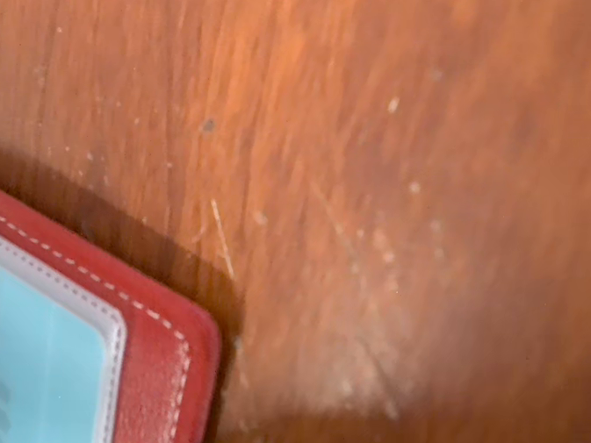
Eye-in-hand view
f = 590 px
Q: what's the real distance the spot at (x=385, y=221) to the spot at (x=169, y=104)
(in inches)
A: About 1.4 inches, straight-line.
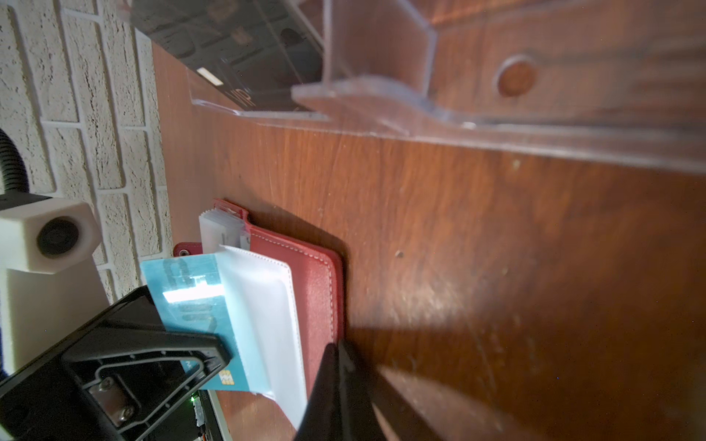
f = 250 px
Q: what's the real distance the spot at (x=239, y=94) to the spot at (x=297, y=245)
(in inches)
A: About 2.3 inches, straight-line.
